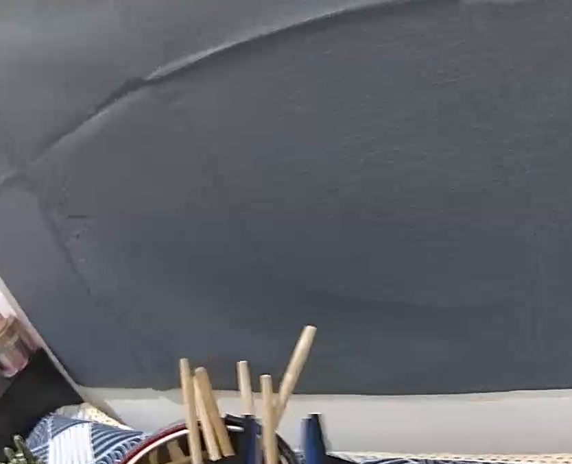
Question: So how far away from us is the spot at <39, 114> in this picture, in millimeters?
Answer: About 323 millimeters.

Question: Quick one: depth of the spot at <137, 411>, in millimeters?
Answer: I'd say 511 millimeters.

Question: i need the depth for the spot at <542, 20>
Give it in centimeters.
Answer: Maybe 18.2 centimeters.

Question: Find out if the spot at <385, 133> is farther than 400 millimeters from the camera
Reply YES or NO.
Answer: NO

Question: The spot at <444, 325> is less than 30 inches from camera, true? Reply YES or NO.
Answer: YES

